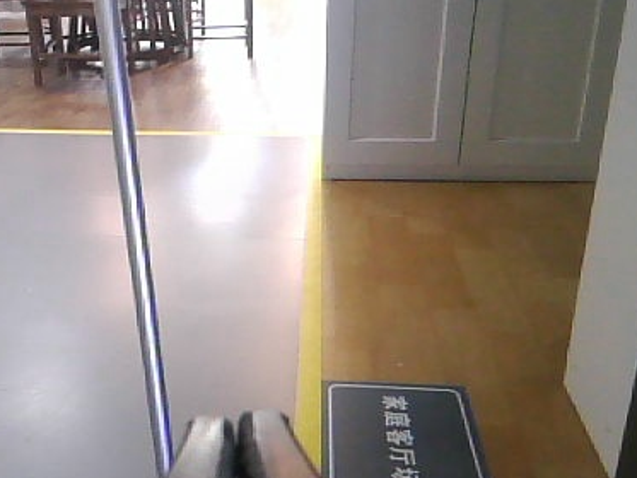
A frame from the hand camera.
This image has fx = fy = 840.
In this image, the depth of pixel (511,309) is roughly 215.2 cm.
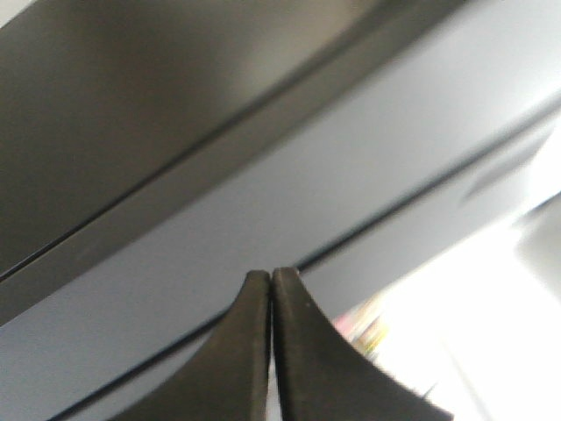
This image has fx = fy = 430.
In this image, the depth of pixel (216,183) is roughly 23.3 cm.
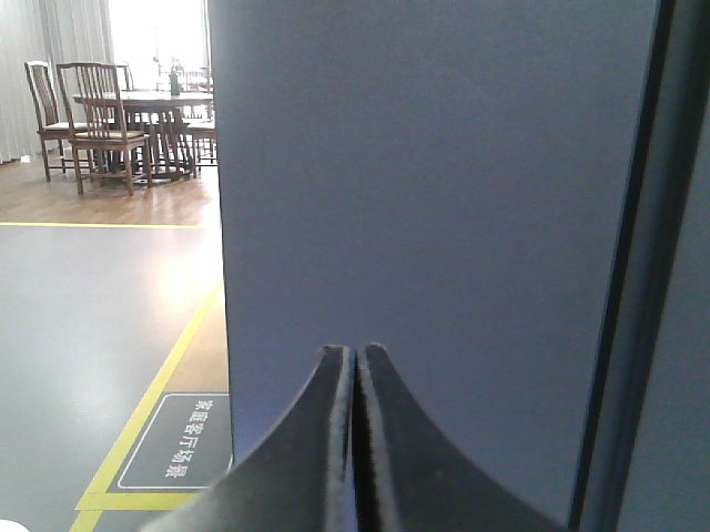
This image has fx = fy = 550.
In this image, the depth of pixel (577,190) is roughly 49.4 cm.
